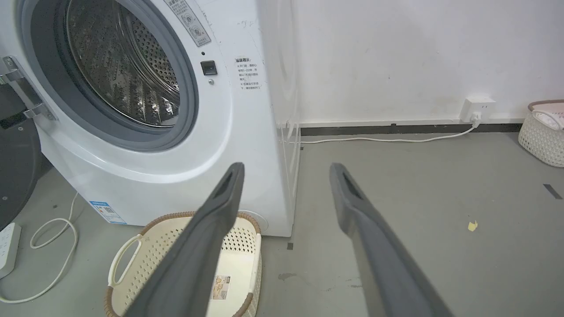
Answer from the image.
point [105, 195] distance to camera - 0.588 metres
depth of point [350, 219] - 0.084 metres
point [455, 80] or point [252, 118] farther away - point [455, 80]
